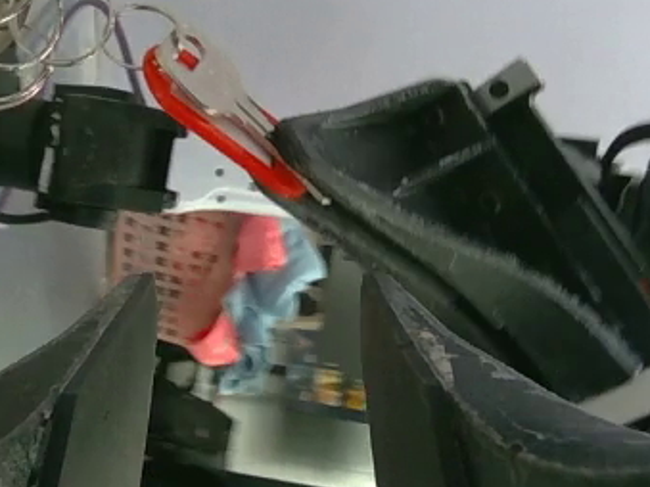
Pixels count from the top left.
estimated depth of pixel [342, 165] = 18 centimetres.
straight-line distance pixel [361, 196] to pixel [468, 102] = 6 centimetres.
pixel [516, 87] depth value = 23 centimetres.
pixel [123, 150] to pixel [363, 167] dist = 29 centimetres.
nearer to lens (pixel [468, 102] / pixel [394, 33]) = Pixel [468, 102].
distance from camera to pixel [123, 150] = 45 centimetres.
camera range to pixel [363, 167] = 19 centimetres.
